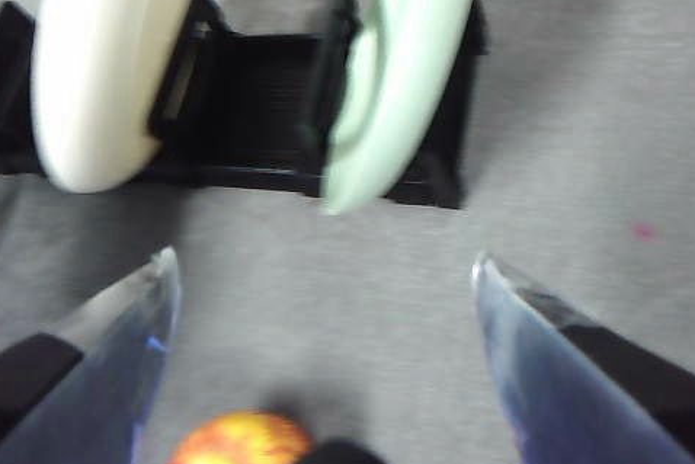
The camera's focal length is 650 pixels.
200 millimetres forward along the gripper axis — would that still leave it short of the apple at (233,454)? Return a boolean.
=> False
Where does the apple at (233,454) lie vertically with respect to the gripper's line of approach, according to the wrist camera in millimetres? No need to be exact. Say it as you would aloud.
=> Down one hundred fifty-nine millimetres.
How much left-right adjustment before the fingers are lined up with the apple at (233,454) in millimetres? No need to be exact. Say it as you would aloud.
=> Left forty-two millimetres.
How far laterally do the gripper fingers have to travel to be aligned with the rack at (252,112) in millimetres? No need to be exact. Say it as you would aloud.
=> Left fifty-two millimetres.
